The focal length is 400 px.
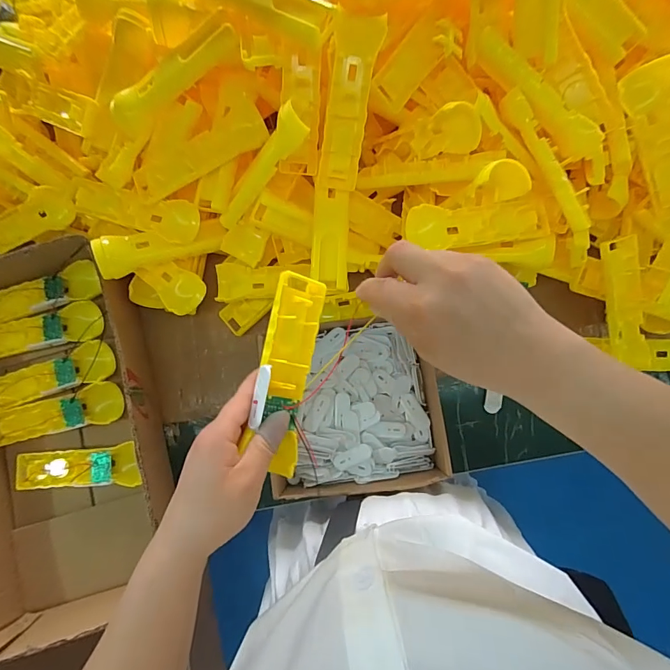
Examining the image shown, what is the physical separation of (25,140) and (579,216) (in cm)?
67.8

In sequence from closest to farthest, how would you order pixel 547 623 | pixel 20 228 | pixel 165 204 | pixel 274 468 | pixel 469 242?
pixel 547 623, pixel 274 468, pixel 469 242, pixel 165 204, pixel 20 228

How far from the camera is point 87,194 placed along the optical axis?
49.2 centimetres

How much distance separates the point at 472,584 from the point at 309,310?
228 mm

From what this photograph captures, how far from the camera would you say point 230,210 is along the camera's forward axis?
1.549ft

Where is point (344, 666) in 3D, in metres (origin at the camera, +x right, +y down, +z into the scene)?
(0.005, 0.166, 0.201)

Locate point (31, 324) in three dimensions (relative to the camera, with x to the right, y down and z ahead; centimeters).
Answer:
(-38.7, -1.3, 51.1)

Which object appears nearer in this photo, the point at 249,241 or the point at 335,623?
the point at 335,623

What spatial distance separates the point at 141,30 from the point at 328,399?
48.7 cm

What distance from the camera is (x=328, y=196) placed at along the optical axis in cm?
45.9

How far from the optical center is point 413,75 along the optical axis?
438mm

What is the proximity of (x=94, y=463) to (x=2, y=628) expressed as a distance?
19.8 centimetres

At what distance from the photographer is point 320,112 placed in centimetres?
43.5

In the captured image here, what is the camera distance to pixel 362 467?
48.2cm

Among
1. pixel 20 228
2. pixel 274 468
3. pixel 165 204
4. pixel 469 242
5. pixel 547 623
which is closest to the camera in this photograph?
pixel 547 623

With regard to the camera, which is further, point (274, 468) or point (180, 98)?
point (180, 98)

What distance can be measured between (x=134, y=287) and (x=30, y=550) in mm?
348

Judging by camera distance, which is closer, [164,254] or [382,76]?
[382,76]

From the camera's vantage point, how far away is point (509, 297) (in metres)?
0.225

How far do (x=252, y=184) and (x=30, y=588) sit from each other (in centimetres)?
54.7

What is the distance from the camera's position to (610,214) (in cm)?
47.0

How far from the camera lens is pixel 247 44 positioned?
40.5 centimetres

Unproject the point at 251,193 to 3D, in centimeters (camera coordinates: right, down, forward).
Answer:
(-9.5, -16.1, 45.3)
